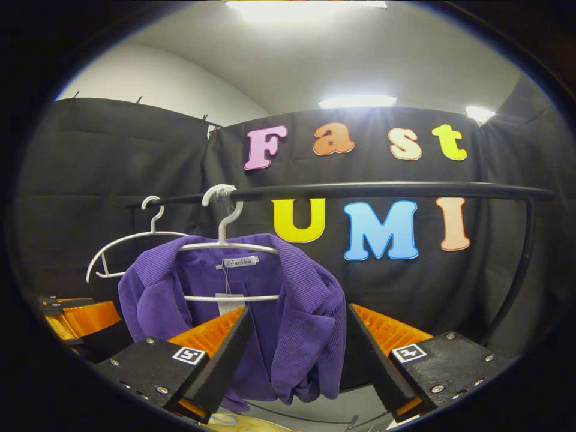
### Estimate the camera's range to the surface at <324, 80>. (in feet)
Approximately 7.0 feet.

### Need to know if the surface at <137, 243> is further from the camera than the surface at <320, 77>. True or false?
False.

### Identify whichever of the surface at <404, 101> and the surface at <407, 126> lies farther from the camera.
The surface at <404, 101>.

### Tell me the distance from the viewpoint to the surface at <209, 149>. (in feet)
Approximately 4.3 feet.

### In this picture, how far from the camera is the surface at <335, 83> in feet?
Approximately 7.1 feet.

